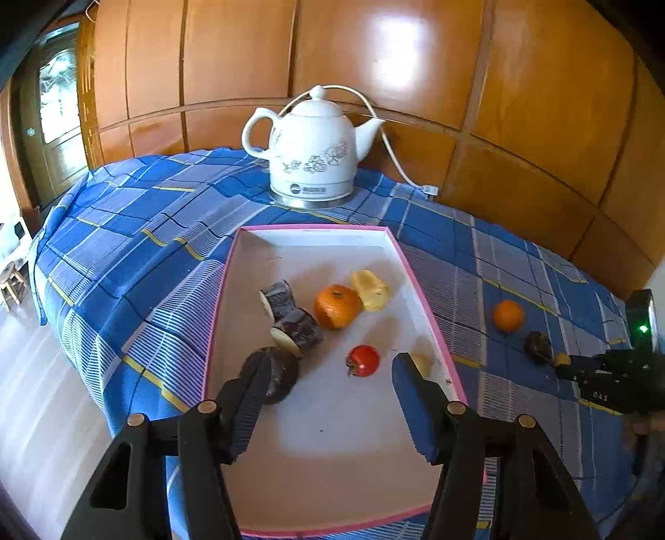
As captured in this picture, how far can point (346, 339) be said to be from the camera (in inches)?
9.01

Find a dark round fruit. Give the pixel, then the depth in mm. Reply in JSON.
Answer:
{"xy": [279, 376], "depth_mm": 165}

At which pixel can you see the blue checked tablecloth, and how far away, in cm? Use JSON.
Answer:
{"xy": [146, 233], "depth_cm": 30.1}

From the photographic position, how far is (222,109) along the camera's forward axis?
52.0 centimetres

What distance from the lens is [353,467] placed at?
5.90 inches

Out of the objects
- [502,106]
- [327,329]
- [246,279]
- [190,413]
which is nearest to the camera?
[190,413]

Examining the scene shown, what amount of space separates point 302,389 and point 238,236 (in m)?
0.191

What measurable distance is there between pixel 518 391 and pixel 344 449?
0.195 metres

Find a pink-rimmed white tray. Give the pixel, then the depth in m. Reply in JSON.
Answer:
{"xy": [395, 318], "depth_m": 0.250}

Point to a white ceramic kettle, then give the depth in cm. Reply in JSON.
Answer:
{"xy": [312, 150], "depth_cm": 33.4}

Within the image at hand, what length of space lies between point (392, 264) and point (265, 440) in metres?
0.233

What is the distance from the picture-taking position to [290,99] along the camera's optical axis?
46.7 centimetres

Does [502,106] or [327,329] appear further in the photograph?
[502,106]

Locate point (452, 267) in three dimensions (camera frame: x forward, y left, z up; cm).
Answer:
(33.0, -17.2, 3.0)

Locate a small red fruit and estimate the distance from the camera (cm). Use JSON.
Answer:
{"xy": [363, 360], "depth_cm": 19.0}

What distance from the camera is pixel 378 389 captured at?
0.196 meters

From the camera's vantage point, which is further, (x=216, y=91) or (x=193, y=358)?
(x=216, y=91)

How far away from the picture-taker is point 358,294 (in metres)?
0.230

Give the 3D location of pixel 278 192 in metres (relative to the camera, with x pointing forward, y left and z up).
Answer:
(0.402, 0.088, 0.162)

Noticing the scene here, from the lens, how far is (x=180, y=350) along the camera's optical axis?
7.18 inches

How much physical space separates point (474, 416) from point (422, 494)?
0.130 meters

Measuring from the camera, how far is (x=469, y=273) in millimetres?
329
